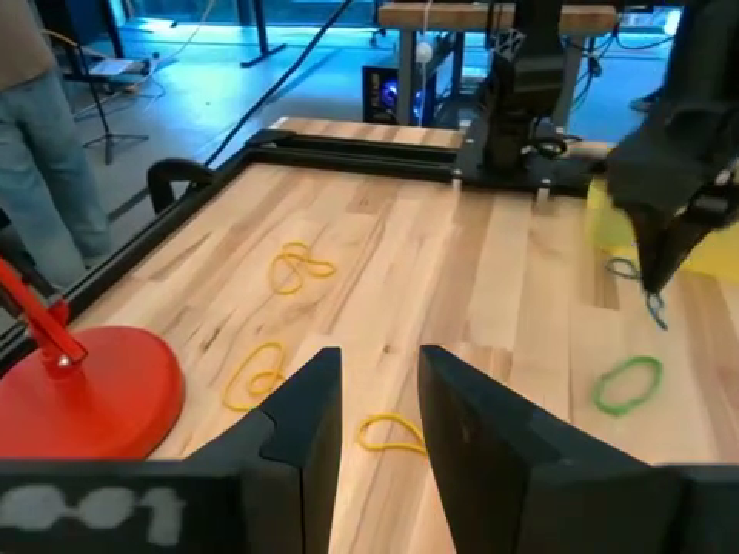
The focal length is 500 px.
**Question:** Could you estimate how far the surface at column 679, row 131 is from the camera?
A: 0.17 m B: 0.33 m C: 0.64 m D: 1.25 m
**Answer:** B

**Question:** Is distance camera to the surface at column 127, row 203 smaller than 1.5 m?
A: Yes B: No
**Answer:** B

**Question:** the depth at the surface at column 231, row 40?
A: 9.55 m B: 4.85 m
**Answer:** B

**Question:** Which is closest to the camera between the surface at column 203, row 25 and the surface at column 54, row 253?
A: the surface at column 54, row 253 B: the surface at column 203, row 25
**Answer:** A

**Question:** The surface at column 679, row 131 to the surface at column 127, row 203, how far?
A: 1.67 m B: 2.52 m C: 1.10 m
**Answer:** B

